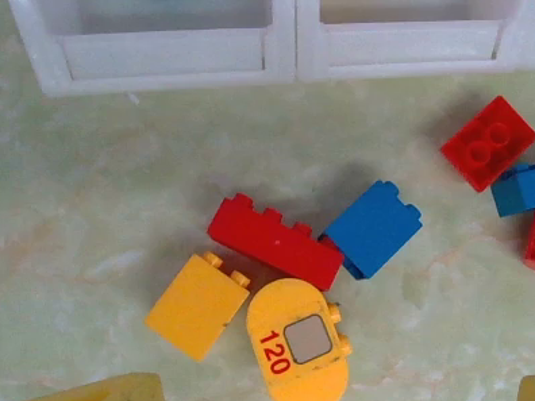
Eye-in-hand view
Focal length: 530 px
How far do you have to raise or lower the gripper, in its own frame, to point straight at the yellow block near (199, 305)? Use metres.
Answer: Move 0.086 m down.
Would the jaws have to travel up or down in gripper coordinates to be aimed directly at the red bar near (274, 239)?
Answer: In the gripper frame, pointing straight at the red bar near (274, 239) requires the gripper to move down.
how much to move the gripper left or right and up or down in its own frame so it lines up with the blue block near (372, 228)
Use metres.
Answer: The gripper should go 0.015 m right and 0.065 m down.
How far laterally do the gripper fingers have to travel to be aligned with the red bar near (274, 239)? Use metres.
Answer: It comes to 0.032 m left.
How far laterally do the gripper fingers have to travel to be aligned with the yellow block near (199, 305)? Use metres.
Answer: It comes to 0.064 m left.
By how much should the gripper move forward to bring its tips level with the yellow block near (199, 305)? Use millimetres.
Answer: 117 mm from the fingertips.
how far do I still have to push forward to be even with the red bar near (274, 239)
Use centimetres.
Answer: Roughly 14.1 cm ahead of the tips.
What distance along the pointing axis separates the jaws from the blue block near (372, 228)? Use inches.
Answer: 5.9 in forward.
